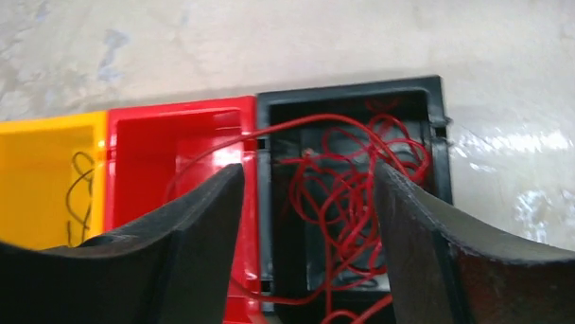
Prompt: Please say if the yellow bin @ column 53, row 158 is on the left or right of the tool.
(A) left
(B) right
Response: (A)

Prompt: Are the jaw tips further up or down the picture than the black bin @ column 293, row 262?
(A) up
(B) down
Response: (A)

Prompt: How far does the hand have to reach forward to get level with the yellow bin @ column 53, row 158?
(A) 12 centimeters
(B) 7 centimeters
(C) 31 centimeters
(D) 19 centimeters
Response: (A)

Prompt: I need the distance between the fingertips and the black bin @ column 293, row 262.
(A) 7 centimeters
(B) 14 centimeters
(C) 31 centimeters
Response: (B)

